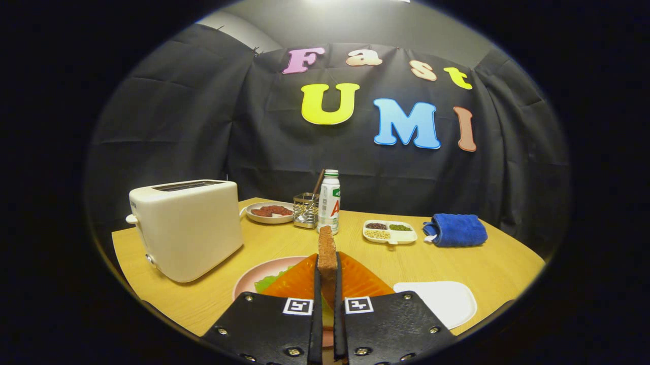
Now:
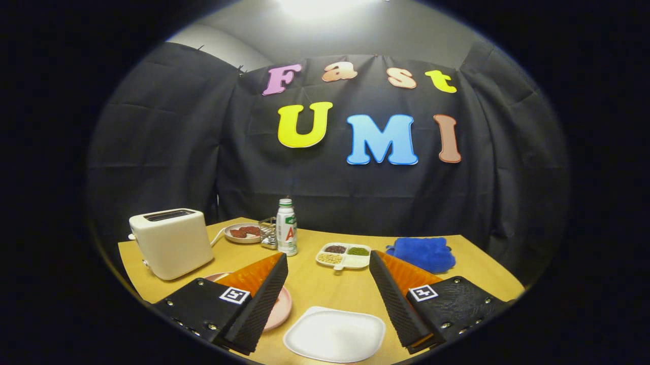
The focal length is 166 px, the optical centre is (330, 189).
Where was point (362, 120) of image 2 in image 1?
[389, 103]
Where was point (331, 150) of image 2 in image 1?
[357, 129]
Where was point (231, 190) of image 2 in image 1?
[245, 168]
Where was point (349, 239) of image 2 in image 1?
[382, 217]
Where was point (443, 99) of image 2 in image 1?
[460, 94]
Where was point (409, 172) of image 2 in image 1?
[432, 156]
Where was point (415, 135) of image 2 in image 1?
[437, 123]
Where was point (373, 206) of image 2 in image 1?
[399, 186]
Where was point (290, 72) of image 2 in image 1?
[313, 54]
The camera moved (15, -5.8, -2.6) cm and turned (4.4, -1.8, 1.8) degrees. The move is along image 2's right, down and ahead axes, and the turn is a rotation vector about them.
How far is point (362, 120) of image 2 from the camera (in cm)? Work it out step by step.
Same point in image 1: (389, 103)
Lens distortion: too large to triangulate
Estimated depth ≈ 77.1 cm
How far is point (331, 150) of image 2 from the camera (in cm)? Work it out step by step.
Same point in image 1: (357, 129)
Lens distortion: too large to triangulate
Estimated depth ≈ 80.8 cm
